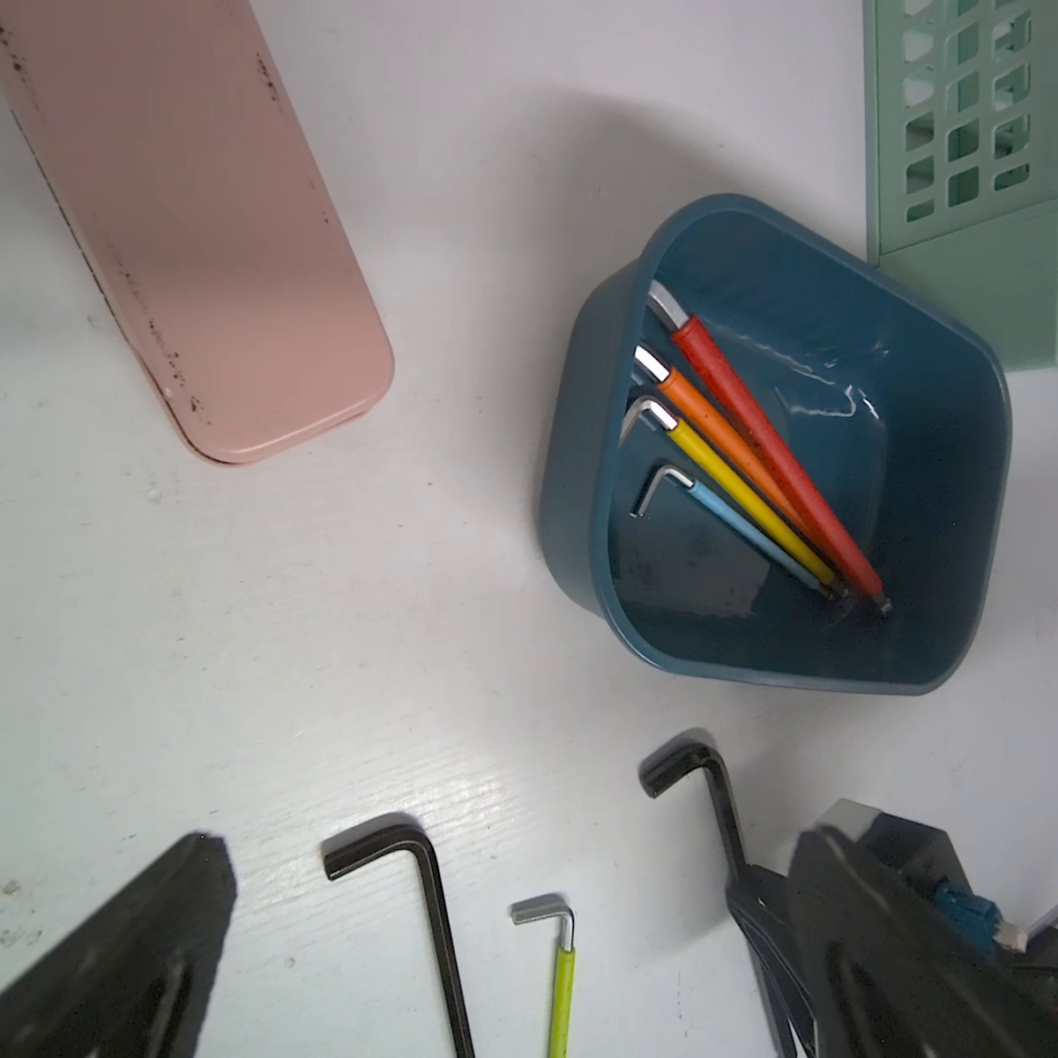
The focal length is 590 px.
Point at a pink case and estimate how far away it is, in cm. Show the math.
Location: (145, 85)
Opposite edges: (80, 244), (305, 140)
Size in the image = √((305 − 80)² + (244 − 140)²) = 248 px
Real size ≈ 7.0 cm
Depth = focal length × real size / size in the image = 590 × 7.0 / 248 = 16.7 cm
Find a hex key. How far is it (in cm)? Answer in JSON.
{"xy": [398, 835], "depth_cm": 23.8}
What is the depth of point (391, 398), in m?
0.23
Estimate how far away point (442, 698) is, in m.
0.25
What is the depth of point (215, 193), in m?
0.17
